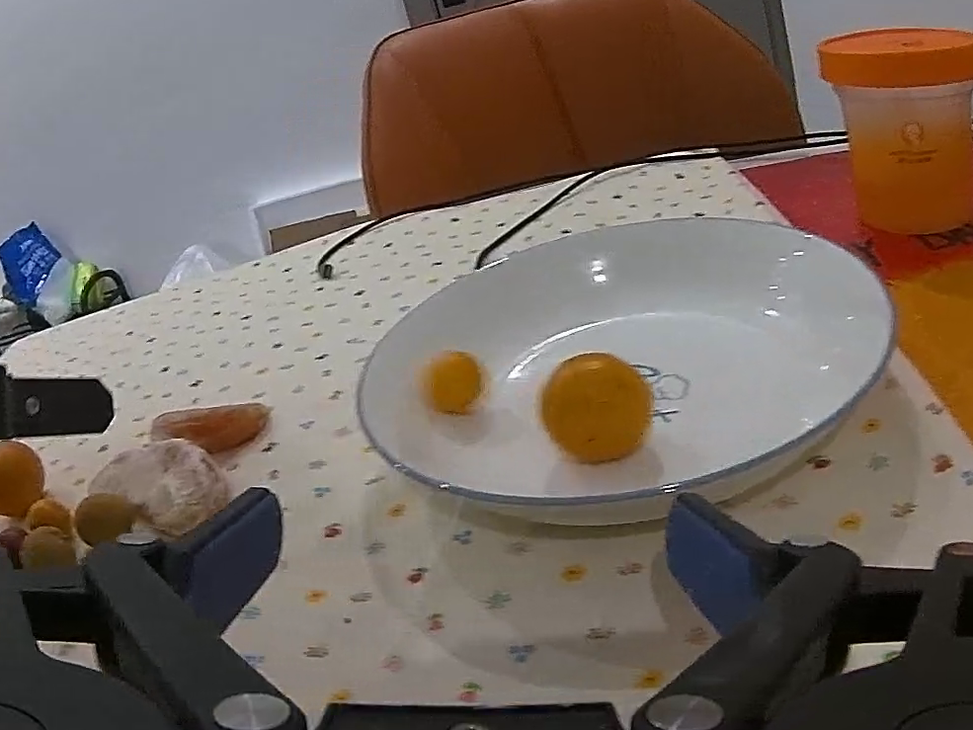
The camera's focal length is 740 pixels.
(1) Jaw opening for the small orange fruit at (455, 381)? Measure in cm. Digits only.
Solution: 2.7
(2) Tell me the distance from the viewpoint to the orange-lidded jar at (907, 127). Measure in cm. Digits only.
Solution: 33.7
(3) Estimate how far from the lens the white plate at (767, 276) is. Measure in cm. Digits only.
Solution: 30.9
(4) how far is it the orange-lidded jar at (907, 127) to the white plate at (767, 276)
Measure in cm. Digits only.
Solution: 13.6
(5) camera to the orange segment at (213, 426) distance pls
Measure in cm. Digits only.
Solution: 34.3
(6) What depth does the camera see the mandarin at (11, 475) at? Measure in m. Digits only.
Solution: 0.327
